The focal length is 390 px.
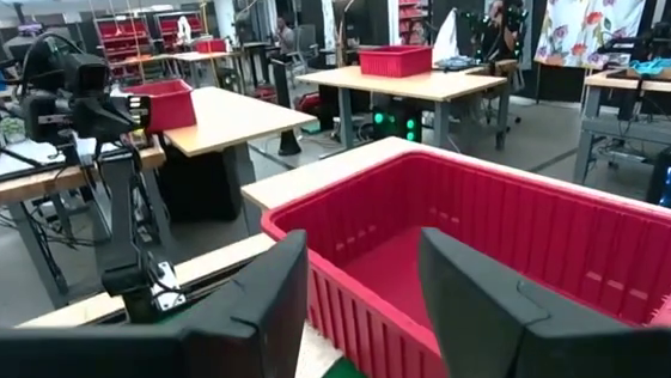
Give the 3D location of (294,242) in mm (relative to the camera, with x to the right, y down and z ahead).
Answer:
(-10, 13, 97)

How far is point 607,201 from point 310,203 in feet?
1.677

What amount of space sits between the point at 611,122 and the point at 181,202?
3.138 meters

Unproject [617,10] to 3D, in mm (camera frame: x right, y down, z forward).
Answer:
(3002, -1902, 4210)

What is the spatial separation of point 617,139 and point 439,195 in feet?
8.680

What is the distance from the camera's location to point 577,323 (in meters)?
0.061

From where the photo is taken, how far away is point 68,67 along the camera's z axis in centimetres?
59.1

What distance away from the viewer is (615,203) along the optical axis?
633 millimetres

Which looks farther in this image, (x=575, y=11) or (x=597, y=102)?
(x=575, y=11)

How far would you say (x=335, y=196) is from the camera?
32.41 inches

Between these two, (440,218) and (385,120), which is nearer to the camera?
(440,218)

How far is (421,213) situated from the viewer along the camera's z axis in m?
0.978

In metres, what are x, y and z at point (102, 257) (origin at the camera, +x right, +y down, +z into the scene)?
(-0.480, 0.142, 0.788)

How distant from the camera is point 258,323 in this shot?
2.36 inches

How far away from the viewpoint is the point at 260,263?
0.083 metres

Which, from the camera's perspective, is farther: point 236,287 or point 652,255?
point 652,255

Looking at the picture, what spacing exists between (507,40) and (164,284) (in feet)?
12.250

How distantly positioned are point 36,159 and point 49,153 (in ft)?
0.247

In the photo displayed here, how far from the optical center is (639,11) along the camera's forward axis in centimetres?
406.7

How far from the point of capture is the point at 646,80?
241.9 centimetres

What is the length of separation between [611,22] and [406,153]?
4.711 m

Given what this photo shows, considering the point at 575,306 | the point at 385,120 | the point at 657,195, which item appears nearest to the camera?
the point at 575,306

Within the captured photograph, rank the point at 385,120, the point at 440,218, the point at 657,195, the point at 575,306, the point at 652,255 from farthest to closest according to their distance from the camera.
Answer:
the point at 385,120 → the point at 657,195 → the point at 440,218 → the point at 652,255 → the point at 575,306
